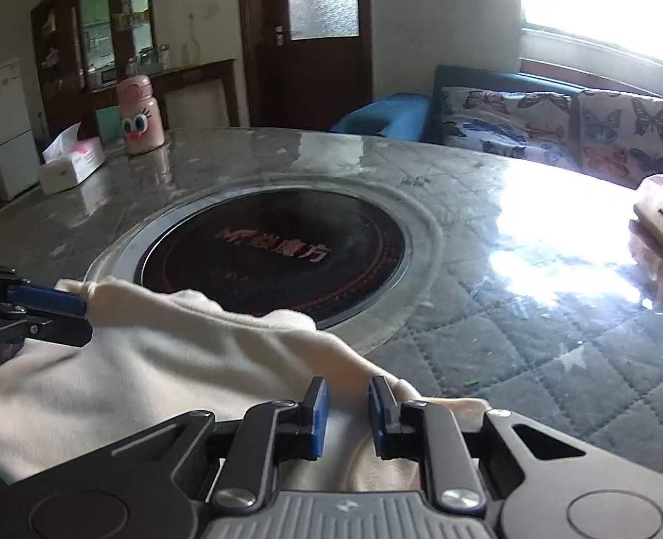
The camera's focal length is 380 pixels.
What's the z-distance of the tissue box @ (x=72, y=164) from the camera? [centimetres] 51.6
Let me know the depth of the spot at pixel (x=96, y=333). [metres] 0.207
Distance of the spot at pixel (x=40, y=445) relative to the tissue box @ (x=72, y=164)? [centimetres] 55.8
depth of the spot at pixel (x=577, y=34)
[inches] 68.9
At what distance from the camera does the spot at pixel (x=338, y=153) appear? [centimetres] 51.7
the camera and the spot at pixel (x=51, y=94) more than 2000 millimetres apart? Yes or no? yes
